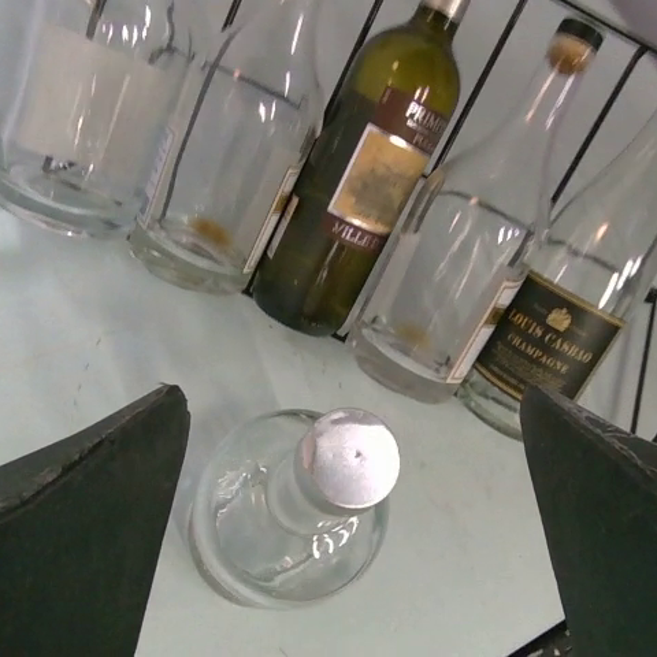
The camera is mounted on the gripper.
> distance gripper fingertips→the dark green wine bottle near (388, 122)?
25.6 cm.
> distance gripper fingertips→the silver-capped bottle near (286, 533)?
13.4 cm.
